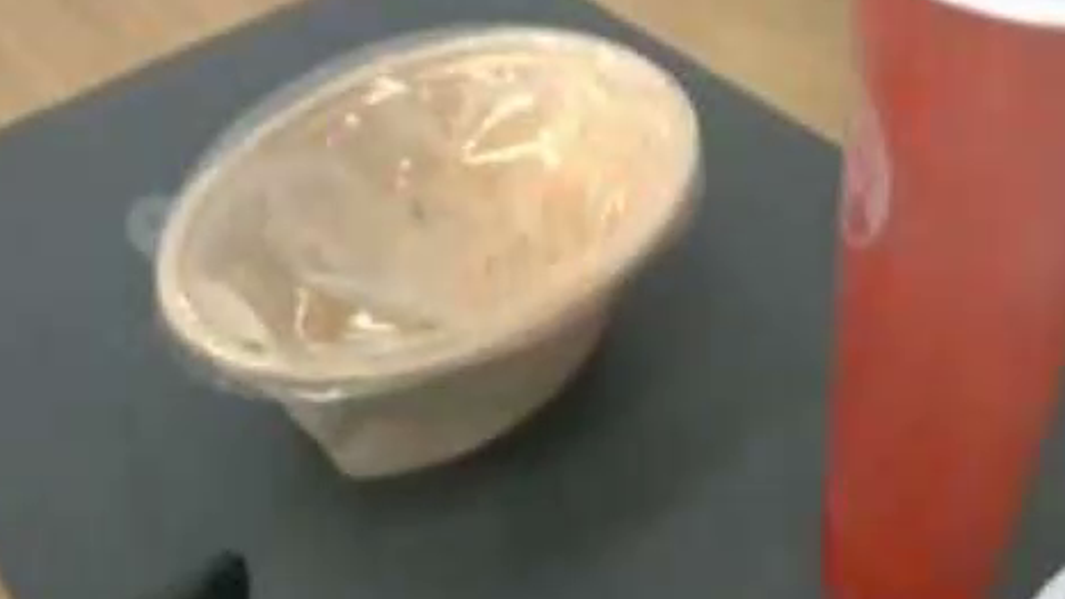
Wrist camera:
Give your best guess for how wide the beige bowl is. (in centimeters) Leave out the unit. 15.1
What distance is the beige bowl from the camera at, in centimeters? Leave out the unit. 44.3
